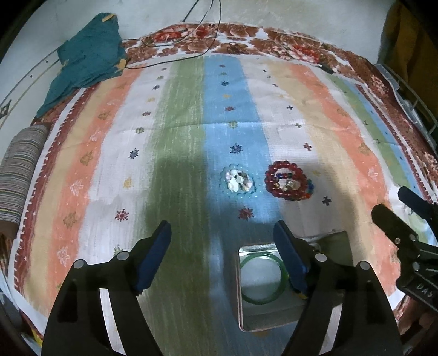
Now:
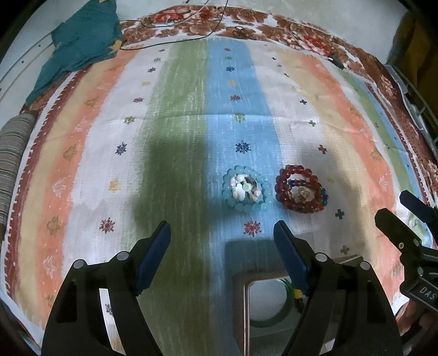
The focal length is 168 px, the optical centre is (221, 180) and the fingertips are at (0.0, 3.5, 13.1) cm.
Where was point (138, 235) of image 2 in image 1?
[148, 222]
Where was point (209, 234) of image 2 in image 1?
[208, 219]
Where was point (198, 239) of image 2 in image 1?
[199, 224]
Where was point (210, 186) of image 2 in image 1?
[209, 181]
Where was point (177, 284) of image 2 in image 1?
[180, 259]
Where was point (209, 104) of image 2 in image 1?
[206, 115]
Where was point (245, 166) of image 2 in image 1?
[238, 164]
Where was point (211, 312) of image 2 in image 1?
[211, 288]
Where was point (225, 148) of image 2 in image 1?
[221, 150]
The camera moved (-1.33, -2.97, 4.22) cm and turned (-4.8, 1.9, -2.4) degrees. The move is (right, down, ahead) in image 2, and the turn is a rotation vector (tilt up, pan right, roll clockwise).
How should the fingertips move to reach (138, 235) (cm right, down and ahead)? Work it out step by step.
In image 1: (148, 222)
Lens distortion: too large to triangulate
Depth by eye ≈ 17.5 cm
Right of the camera ≈ -9.9 cm
Down from the camera ≈ 6.6 cm
From the fingertips = (right, down, depth) - fingertips = (-9.9, 6.6, 17.5) - (0.0, 3.5, 13.1) = (-9.9, 3.1, 4.4) cm
Between the fingers? no
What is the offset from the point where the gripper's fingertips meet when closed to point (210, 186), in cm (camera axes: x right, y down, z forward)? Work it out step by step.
In image 1: (209, 181)
Lens distortion: small
Without the rotation = (209, 181) rotated by (4.8, -1.9, 2.4) degrees = (204, 166)
Parallax in y = 166 - 186 = -20 px
Pixels from centre = 166 - 180 = -14 px
Depth = (focal length * move down - pixels from centre * move ahead) / parallax = (168 * (-2.97) - (-14) * 4.22) / (-20) = (-498.96 - (-59.08)) / (-20) = -439.88 / (-20) = 22.0 cm
Right of the camera = (x - centre x) * depth / focal length = (210 - 221) * 22.0 / 168 = -1.4 cm
Down from the camera = (y - centre y) * depth / focal length = (186 - 180) * 22.0 / 168 = 0.8 cm
From the fingertips = (right, down, depth) - fingertips = (-1.4, 0.8, 22.0) - (0.0, 3.5, 13.1) = (-1.4, -2.7, 8.9) cm
Between the fingers? no
